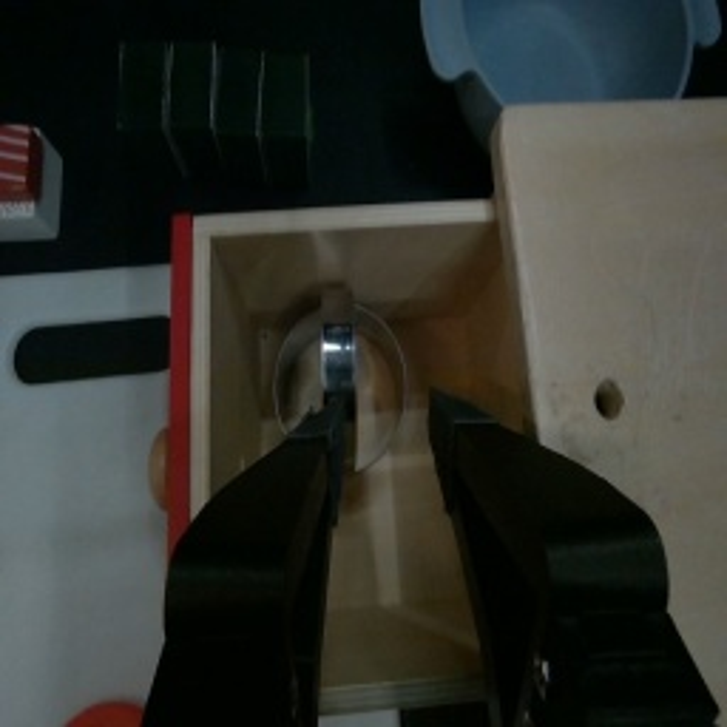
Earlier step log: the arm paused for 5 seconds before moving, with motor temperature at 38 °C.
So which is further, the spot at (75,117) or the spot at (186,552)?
the spot at (75,117)
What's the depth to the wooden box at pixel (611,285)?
about 12.9 cm
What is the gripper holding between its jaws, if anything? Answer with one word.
Nothing
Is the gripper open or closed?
The gripper is open.
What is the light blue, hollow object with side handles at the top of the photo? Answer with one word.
Bowl
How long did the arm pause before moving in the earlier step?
The arm paused for 5 seconds.
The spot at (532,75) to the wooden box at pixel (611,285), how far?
about 16.9 cm
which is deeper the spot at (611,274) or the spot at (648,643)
the spot at (611,274)
